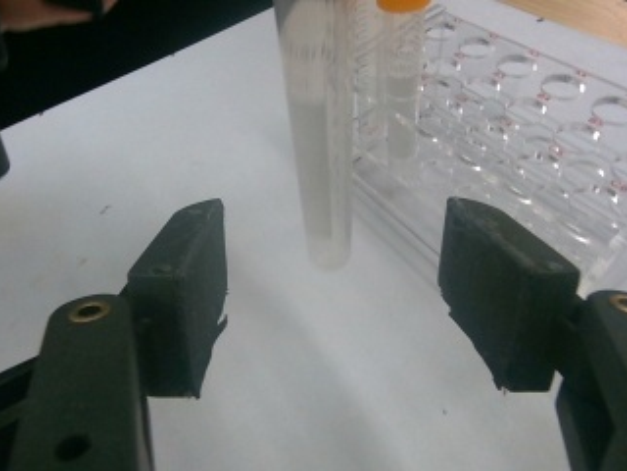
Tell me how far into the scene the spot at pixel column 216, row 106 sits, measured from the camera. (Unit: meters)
0.332 m
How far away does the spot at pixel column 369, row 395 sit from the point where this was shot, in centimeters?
18.7 cm
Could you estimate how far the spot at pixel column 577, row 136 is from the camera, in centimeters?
16.9 cm
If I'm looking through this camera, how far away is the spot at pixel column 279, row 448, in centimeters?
17.8 cm
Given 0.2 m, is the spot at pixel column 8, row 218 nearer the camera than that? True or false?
false
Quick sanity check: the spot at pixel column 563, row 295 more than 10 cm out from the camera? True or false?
false
